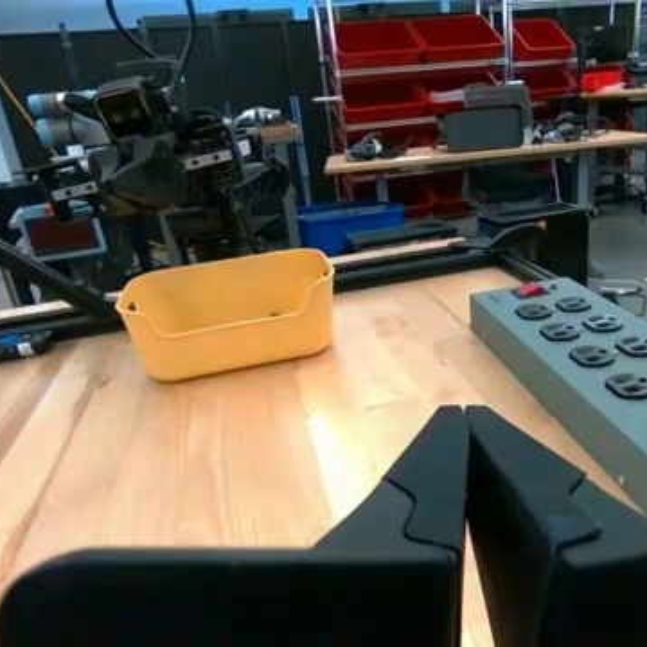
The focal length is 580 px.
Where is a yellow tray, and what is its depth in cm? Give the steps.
Position in the image: (227, 333)
Edge pixels: (129, 333), (332, 293)
Apparent size = √((332 - 129)² + (333 - 293)²) = 207 px
Real size ≈ 18.2 cm
Distance = focal length × real size / apparent size = 580 × 18.2 / 207 = 51.0 cm
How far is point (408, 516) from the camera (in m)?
0.06
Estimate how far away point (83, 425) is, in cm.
48.3
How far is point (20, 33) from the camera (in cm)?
367.6
